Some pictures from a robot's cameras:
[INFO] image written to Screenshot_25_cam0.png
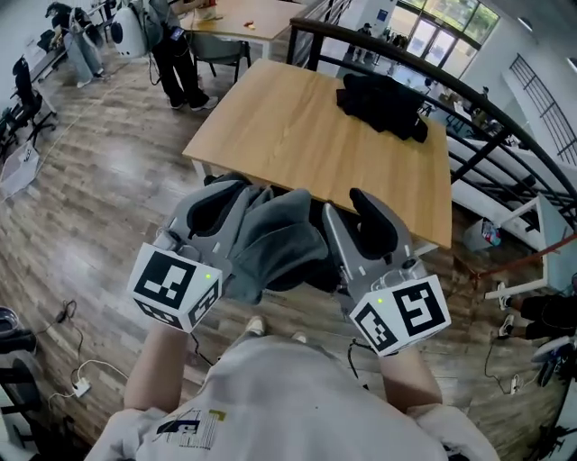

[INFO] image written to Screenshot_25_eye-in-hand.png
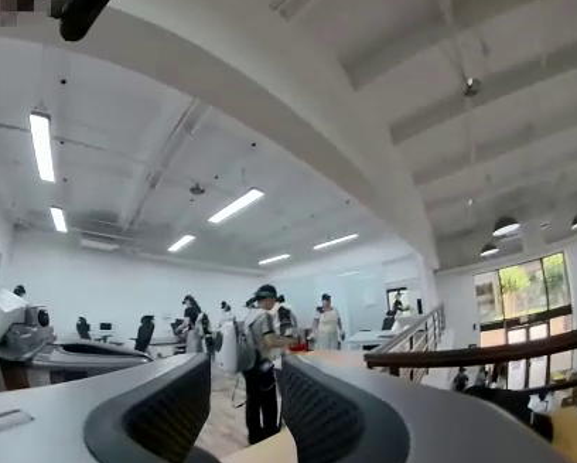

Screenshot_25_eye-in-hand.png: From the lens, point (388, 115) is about 297 cm away.
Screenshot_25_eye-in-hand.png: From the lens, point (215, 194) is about 422 cm away.
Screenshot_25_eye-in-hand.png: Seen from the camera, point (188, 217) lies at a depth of 496 cm.
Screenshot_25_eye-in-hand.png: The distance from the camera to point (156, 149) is 254 cm.
